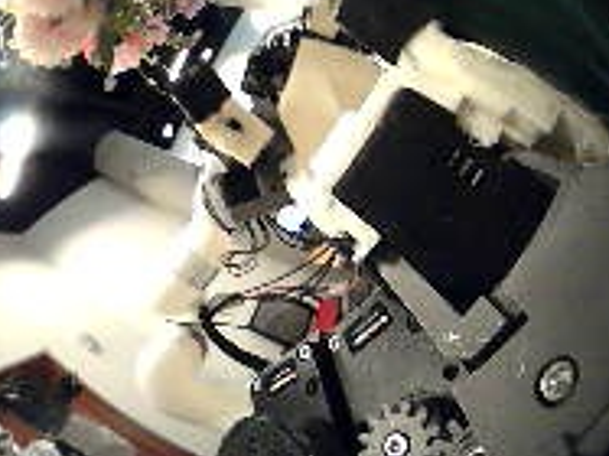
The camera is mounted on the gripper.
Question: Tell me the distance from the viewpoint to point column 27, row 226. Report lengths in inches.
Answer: From the viewpoint of this photo, point column 27, row 226 is 60 inches away.

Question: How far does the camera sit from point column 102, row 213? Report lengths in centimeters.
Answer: From the lens, point column 102, row 213 is about 217 centimeters away.

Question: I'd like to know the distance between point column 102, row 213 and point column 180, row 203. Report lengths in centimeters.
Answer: Taking depth into account, point column 102, row 213 and point column 180, row 203 are 98 centimeters apart.

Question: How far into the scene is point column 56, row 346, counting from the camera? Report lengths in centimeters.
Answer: Point column 56, row 346 is at a depth of 109 centimeters.

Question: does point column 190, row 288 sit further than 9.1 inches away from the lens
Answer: yes

